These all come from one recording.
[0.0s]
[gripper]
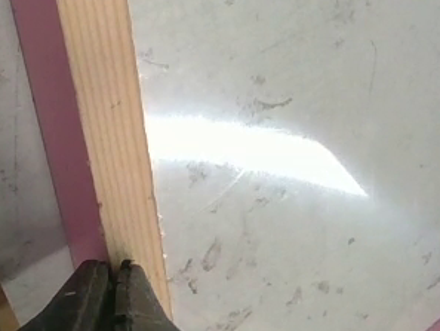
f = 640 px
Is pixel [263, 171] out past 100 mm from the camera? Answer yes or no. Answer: Yes
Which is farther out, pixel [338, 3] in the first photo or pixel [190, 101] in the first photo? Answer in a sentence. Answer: It's pixel [338, 3] in the first photo.
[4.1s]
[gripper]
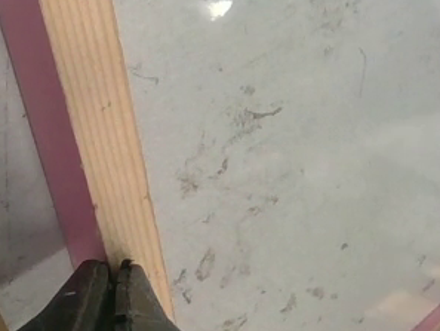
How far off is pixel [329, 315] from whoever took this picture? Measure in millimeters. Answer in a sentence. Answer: The camera is 267 mm from pixel [329, 315].
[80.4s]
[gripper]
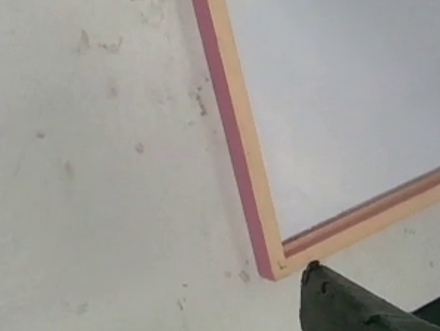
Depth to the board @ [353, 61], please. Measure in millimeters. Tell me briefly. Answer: 586 mm or so.
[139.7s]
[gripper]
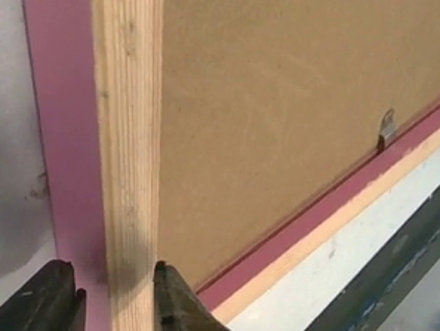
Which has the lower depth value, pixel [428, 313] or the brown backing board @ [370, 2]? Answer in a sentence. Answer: The brown backing board @ [370, 2] is the nearer one.
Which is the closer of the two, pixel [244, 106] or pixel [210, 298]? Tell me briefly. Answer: Pixel [244, 106].
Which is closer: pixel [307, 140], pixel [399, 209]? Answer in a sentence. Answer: It's pixel [307, 140].
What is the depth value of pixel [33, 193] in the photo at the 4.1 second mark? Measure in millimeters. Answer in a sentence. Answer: That's 146 mm.
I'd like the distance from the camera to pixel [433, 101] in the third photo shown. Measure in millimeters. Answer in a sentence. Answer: It's 641 mm away.
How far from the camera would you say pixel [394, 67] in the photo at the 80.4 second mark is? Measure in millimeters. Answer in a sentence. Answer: Pixel [394, 67] in the photo at the 80.4 second mark sits about 612 mm away.
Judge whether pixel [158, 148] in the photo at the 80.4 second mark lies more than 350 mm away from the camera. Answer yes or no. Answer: Yes
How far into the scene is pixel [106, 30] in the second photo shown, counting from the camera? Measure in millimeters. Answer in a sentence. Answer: Pixel [106, 30] in the second photo shown sits about 127 mm away.
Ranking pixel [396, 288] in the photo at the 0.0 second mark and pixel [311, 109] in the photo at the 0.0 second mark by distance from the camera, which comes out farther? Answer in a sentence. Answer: It's pixel [396, 288] in the photo at the 0.0 second mark.
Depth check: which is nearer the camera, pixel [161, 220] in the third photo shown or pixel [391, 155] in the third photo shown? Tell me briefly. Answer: Pixel [161, 220] in the third photo shown.
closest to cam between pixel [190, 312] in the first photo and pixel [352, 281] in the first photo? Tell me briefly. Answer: Looks like pixel [190, 312] in the first photo.
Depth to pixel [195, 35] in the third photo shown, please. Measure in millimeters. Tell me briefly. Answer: 500 mm or so.
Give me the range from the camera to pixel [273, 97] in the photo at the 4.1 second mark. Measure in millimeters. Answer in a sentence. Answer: Pixel [273, 97] in the photo at the 4.1 second mark sits about 196 mm away.
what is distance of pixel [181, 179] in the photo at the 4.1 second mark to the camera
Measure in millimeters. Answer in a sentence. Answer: The depth is 180 mm.
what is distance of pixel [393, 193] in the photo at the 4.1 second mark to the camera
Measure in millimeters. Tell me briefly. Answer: Close to 269 mm.
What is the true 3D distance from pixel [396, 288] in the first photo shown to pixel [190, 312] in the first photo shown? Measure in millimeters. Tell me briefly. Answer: About 131 mm, straight-line.
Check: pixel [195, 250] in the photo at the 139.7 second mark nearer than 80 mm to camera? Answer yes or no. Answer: No
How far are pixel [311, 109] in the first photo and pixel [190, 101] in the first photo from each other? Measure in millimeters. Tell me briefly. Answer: Just about 53 mm.
